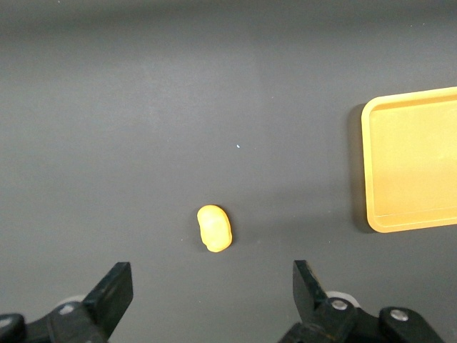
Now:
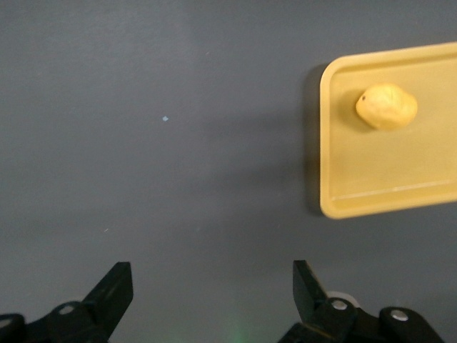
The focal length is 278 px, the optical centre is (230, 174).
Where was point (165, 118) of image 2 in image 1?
[237, 146]
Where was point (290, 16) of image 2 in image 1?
[335, 70]
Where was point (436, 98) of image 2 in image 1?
out of view
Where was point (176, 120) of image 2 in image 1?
[246, 147]
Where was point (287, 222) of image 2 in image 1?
[337, 238]
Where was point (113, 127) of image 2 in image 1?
[197, 153]
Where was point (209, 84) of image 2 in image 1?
[273, 120]
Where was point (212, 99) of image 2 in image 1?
[275, 131]
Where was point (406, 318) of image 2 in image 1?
on the gripper
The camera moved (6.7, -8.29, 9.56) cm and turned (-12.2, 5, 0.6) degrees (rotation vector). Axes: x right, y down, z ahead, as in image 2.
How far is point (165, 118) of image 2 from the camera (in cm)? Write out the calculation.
In image 1: (237, 146)
Lens distortion: small
With the camera's turn undone = (237, 146) rotated by (12.2, -5, -0.6) degrees = (212, 84)
Parallax in x = 212 - 165 = 47 px
Pixels from centre = 212 - 230 = -18 px
Depth = (focal length · move right - pixels from centre · move ahead) / parallax = (278 · 6.7 - (-18) · 9.56) / 47 = (1862.6 - (-172.08)) / 47 = 2034.68 / 47 = 43.3 cm
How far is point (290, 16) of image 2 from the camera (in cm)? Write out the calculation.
In image 1: (335, 70)
Lens distortion: small
With the camera's turn undone = (335, 70) rotated by (12.2, -5, -0.6) degrees = (316, -1)
Parallax in x = 316 - 290 = 26 px
Pixels from centre = 316 - 230 = 86 px
Depth = (focal length · move right - pixels from centre · move ahead) / parallax = (278 · 6.7 - 86 · 9.56) / 26 = (1862.6 - 822.16) / 26 = 1040.44 / 26 = 40.0 cm
